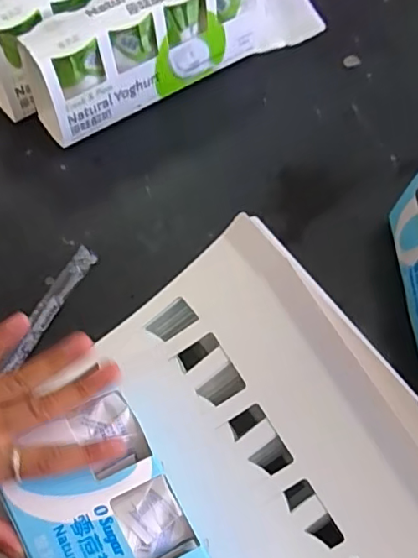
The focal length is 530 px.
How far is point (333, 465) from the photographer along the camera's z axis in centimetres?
35.1

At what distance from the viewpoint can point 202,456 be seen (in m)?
0.37

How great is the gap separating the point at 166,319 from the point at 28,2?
38.2 centimetres

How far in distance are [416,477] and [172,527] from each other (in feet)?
0.55

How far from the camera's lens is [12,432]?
302mm

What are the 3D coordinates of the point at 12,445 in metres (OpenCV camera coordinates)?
(-0.117, 0.100, 0.298)

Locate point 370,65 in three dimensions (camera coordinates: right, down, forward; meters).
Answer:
(0.196, -0.238, 0.744)

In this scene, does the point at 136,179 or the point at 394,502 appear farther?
the point at 136,179

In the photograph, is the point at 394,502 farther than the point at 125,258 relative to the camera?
No

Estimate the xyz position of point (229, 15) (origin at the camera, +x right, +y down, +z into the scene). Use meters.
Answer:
(0.022, -0.264, 0.679)

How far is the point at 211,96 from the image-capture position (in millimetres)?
704

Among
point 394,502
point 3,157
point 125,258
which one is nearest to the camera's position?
point 394,502

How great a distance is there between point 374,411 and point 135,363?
18.0cm

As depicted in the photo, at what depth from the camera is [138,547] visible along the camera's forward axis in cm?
29.2

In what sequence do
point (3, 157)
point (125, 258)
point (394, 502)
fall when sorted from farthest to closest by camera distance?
1. point (3, 157)
2. point (125, 258)
3. point (394, 502)

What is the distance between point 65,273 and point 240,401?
264mm

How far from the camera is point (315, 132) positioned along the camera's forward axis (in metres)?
0.68

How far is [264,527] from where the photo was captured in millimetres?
345

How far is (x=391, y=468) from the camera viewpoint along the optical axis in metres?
0.34

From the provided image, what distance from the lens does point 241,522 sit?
13.68 inches

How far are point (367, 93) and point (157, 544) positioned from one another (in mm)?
603

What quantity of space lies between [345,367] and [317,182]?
31.7 cm
